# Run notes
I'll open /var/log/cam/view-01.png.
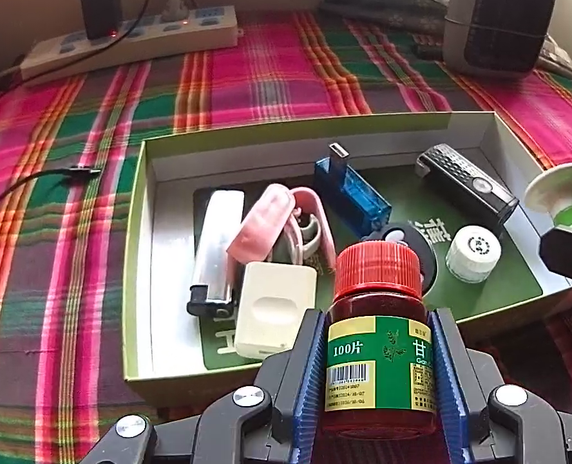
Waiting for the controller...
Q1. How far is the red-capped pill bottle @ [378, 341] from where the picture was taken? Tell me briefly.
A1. Around 3.7 inches.

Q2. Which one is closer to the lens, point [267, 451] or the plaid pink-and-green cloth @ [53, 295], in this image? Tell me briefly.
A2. Point [267, 451] is the nearer one.

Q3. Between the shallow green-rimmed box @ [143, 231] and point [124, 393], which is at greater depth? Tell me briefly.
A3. Looks like the shallow green-rimmed box @ [143, 231].

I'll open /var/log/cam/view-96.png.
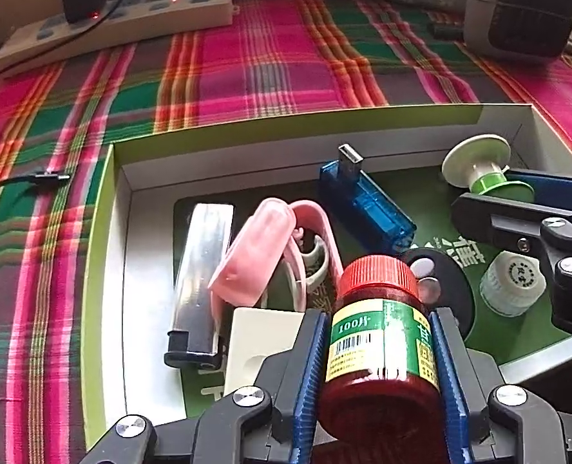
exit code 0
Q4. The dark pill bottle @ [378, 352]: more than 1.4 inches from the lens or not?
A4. Yes

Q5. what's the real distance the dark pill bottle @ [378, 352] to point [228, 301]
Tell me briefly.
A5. About 2.8 inches, straight-line.

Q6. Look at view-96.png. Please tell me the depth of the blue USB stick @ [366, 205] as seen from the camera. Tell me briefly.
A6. About 6.7 inches from the camera.

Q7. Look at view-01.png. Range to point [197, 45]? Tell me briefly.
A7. Point [197, 45] sits about 15.0 inches away.

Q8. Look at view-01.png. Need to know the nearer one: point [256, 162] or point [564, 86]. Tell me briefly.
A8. Going with point [256, 162].

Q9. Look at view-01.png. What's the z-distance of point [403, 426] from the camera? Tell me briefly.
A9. Point [403, 426] sits about 3.4 inches away.

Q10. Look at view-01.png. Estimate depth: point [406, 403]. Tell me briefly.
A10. Depth: 3.4 inches.

